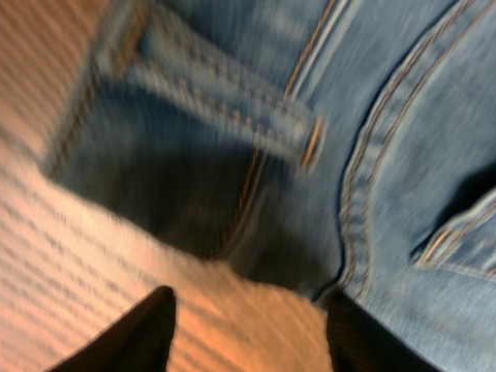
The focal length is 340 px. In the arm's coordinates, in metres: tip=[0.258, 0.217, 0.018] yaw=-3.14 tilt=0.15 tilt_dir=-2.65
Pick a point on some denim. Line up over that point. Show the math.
Denim: pixel (331, 140)
Spot straight below the gripper: (241, 260)
Error right in the picture ≈ 0.025 m
Error up in the picture ≈ 0.044 m
Picture right, in the arm's axes = (cos(yaw), sin(yaw)) = (cos(-3.14), sin(-3.14)) = (-1.000, -0.002)
Picture up, in the arm's axes = (-sin(yaw), cos(yaw)) = (0.002, -1.000)
Move = error right × picture right + error up × picture up = 0.025 × (-1.000, -0.002) + 0.044 × (0.002, -1.000) = (-0.025, -0.044) m
New position = tip + move = (0.258, 0.217) + (-0.025, -0.044) = (0.233, 0.173) m
Distance to move = √((-0.025)² + (-0.044)²) = 0.051 m
Lined up before moving (within 0.02 m)? 0.051 ≥ 0.02, so no
